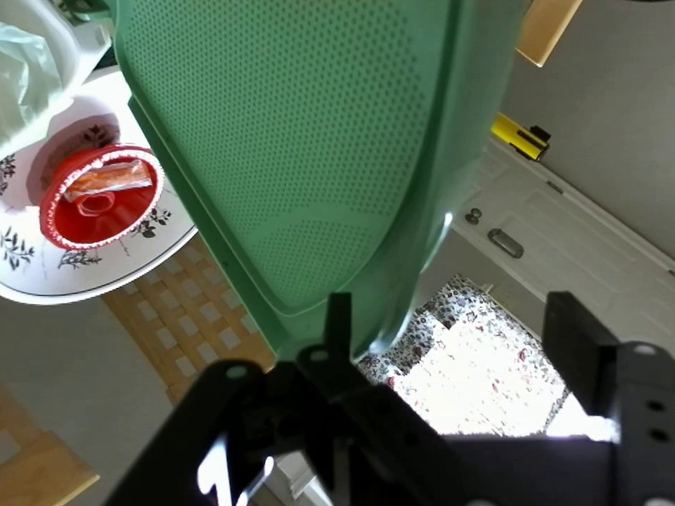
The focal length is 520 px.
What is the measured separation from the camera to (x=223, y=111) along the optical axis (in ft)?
0.695

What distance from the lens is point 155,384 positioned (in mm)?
1019

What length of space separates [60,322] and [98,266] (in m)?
0.386

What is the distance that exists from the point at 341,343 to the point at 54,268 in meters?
0.615

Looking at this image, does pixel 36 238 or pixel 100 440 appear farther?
pixel 100 440

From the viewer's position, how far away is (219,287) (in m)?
1.129

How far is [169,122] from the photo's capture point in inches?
9.71

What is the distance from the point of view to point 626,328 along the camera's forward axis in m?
2.347

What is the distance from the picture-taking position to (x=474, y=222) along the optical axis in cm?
250.3

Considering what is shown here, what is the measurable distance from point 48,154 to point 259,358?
0.616 meters

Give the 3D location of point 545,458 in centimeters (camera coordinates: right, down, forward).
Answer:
(3.6, 3.6, 8.8)

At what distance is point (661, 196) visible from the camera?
8.798 ft

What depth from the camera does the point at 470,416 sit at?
170.0cm

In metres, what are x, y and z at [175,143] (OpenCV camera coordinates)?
(-0.078, -0.053, 0.252)

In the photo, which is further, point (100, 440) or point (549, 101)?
point (549, 101)

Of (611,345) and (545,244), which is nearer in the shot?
(611,345)

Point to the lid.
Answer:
(278, 141)

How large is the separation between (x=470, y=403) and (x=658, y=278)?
5.321 feet
